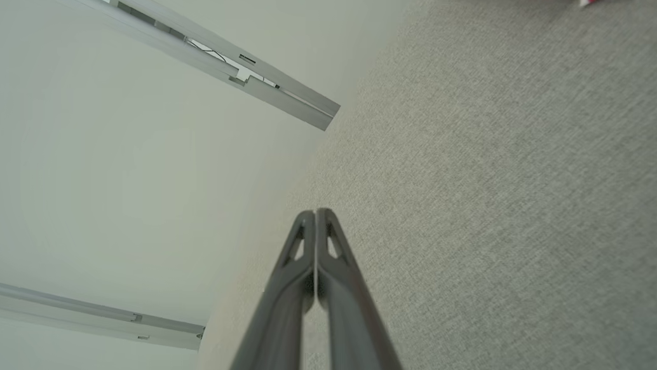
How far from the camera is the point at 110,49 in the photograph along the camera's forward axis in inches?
24.27

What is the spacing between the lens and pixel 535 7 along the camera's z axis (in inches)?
7.93

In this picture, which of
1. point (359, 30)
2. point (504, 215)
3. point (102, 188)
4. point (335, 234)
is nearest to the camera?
point (335, 234)

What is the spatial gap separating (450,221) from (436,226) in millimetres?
10

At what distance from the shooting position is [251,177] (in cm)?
83.8

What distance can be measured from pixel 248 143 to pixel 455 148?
641 millimetres

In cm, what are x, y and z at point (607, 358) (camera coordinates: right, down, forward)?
(10.4, 6.5, 11.8)

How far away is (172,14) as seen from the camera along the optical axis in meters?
0.599

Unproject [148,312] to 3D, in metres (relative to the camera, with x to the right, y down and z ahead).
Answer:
(-0.687, 0.487, 1.128)

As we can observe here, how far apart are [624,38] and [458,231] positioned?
12.0cm

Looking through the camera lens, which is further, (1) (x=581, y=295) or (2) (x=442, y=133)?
(2) (x=442, y=133)

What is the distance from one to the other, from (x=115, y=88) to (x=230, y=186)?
1.154ft

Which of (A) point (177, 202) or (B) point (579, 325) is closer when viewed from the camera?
(B) point (579, 325)

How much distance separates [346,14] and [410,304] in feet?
2.012

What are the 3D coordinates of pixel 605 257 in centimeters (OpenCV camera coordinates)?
(11.0, 2.9, 12.9)

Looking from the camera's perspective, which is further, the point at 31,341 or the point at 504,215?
the point at 31,341

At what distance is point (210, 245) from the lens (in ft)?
3.186

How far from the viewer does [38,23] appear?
0.567 m

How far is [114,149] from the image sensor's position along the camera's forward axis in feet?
2.432

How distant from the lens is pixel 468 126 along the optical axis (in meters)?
0.210

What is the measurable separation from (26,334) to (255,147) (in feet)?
3.053

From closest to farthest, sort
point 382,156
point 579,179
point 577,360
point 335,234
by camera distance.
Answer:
point 335,234
point 577,360
point 579,179
point 382,156

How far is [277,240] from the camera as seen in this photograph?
0.416 meters
